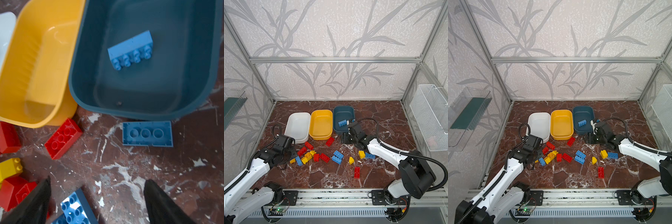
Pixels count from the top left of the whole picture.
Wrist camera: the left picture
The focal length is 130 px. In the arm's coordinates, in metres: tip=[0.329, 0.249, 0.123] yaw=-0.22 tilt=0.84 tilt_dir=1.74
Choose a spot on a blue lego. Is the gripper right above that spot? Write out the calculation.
Blue lego: pixel (147, 133)
Where the gripper would land: (122, 168)
Offset right in the picture ~ 0.040 m
Offset up in the picture ~ 0.046 m
Picture right, in the arm's axes = (cos(yaw), sin(yaw)) = (cos(-0.22), sin(-0.22)) = (0.976, -0.218)
Picture up, in the arm's axes = (-sin(yaw), cos(yaw)) = (0.218, 0.976)
Move = offset right * picture right + offset up * picture up = 0.040 * (0.976, -0.218) + 0.046 * (0.218, 0.976) = (0.049, 0.036) m
New position = tip + move = (0.329, 0.249) + (0.049, 0.036) = (0.378, 0.285) m
Length of the move = sqrt(0.049**2 + 0.036**2) = 0.061 m
Lined up (within 0.02 m)? 0.061 >= 0.02, so no
